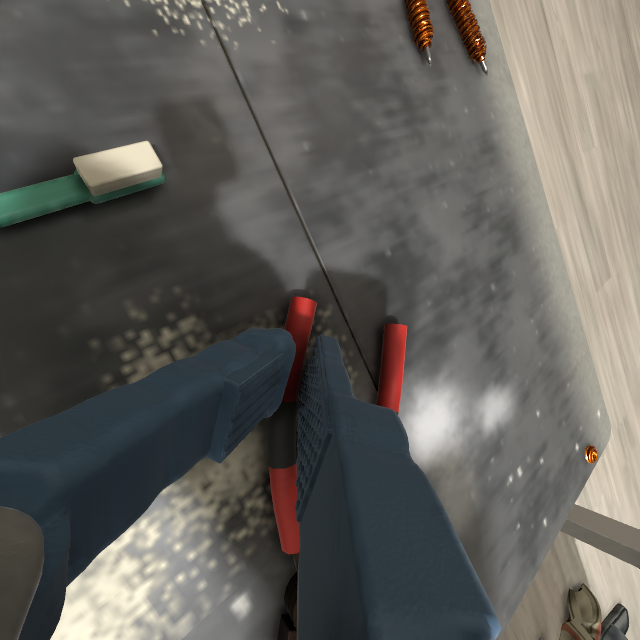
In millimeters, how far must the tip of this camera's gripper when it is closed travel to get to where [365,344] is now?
42

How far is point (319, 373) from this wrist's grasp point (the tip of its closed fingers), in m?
0.037

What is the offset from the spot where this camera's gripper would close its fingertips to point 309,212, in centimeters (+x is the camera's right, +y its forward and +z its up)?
(0.1, 1.3, 7.5)

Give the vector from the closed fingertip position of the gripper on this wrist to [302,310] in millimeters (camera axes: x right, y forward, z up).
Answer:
(-1, -4, 25)

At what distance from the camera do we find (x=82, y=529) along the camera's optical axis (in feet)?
0.176

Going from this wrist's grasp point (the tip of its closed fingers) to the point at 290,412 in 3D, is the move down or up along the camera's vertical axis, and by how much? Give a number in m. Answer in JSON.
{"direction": "down", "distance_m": 0.020}

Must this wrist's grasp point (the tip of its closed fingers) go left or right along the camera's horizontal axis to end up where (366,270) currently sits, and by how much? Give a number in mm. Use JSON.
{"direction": "right", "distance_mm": 32}

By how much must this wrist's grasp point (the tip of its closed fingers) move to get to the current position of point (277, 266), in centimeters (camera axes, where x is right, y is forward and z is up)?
(-1.4, 0.4, 4.6)

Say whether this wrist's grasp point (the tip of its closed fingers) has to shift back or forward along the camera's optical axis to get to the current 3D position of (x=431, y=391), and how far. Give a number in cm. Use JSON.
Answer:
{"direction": "forward", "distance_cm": 5.0}

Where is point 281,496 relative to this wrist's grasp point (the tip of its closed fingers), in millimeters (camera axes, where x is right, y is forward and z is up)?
(-10, -12, -55)

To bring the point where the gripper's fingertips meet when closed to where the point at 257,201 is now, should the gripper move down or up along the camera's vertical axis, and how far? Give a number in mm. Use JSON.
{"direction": "up", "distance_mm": 75}

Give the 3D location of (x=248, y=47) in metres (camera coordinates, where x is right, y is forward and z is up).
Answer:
(-0.033, 0.145, 0.128)

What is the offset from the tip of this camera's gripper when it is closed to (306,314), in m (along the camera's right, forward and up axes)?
(0.000, -0.004, 0.023)

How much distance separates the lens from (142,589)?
11.5cm

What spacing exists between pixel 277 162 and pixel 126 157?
2.61 inches

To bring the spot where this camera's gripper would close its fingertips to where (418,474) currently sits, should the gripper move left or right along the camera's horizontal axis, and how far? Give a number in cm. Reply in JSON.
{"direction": "right", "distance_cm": 2.7}

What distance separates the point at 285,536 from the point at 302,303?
10.1 centimetres

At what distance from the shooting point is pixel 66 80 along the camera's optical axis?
111mm

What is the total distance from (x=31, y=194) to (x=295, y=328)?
10.1cm

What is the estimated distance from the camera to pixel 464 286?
0.213m
